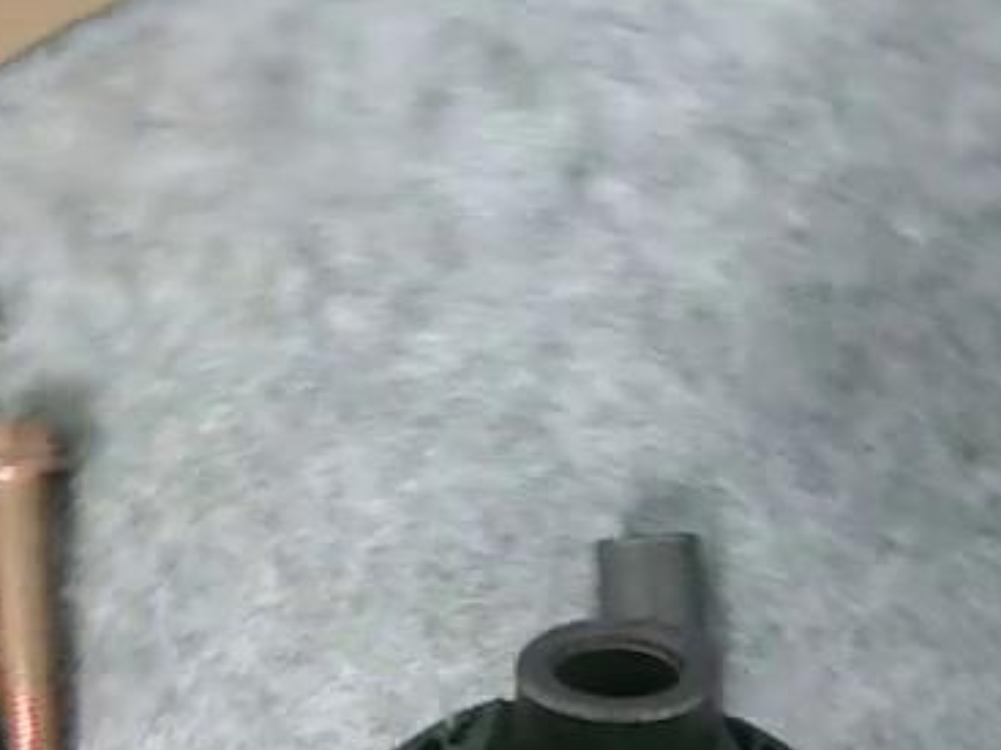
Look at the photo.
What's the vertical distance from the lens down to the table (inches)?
Approximately 8.2 in.
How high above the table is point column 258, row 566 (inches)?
Approximately 0.0 in.
